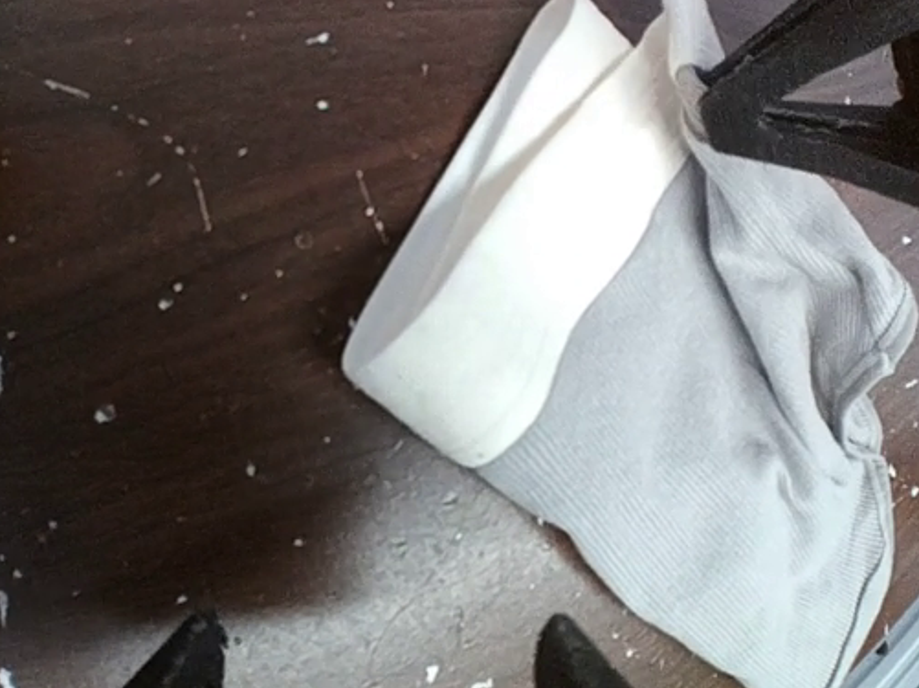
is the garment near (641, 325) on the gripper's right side yes
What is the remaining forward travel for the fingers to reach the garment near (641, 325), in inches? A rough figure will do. around 3 in
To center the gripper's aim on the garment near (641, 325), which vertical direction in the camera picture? up
